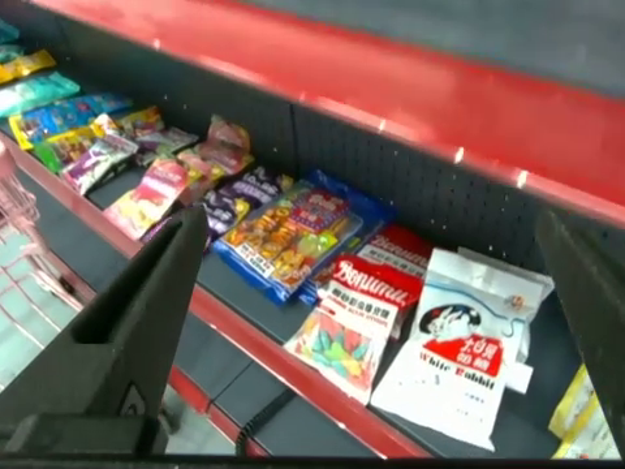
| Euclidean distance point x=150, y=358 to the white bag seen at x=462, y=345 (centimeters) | 46.4 |
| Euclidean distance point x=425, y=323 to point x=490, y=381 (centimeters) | 9.4 |
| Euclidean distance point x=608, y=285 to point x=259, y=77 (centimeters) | 20.0 |
